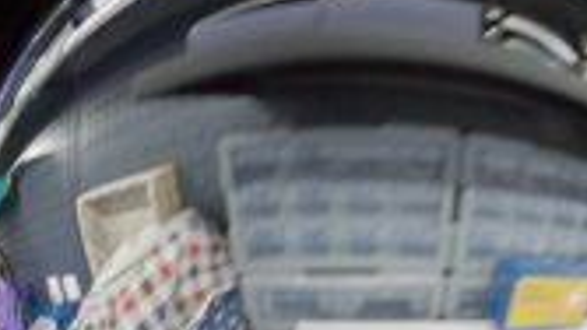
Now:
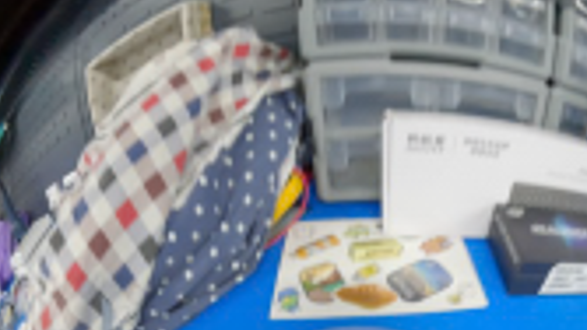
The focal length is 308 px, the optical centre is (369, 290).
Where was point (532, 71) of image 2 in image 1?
[427, 267]
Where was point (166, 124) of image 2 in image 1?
[143, 327]
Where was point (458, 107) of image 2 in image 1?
[359, 310]
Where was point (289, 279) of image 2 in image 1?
out of view
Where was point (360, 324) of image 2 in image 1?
out of view
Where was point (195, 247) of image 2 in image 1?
out of view
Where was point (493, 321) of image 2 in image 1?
out of view
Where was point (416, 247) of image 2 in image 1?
out of view
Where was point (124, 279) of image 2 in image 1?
out of view
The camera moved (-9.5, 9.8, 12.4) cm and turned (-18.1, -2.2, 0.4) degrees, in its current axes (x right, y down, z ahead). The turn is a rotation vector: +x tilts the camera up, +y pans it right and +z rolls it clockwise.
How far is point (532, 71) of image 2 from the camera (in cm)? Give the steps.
Match in image 1: (427, 267)
Lens distortion: too large to triangulate
Depth by eye ≈ 24.3 cm
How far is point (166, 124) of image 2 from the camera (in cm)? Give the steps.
Match in image 1: (143, 327)
Lens distortion: too large to triangulate
Depth by eye ≈ 19.9 cm
